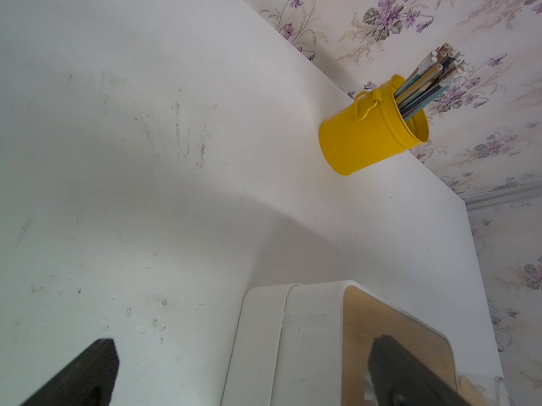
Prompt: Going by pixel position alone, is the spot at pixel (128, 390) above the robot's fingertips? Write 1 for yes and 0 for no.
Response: 0

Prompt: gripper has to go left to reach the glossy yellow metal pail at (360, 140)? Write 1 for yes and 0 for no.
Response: 0

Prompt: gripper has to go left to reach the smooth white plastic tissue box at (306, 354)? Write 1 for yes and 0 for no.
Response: 0

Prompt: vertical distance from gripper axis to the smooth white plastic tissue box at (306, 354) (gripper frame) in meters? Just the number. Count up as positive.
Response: -0.080

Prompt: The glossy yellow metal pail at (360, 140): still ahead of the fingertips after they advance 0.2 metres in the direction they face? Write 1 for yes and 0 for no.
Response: 1

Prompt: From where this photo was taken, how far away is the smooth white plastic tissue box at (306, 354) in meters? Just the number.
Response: 0.179

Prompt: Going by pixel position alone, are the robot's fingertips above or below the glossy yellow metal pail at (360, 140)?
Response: below

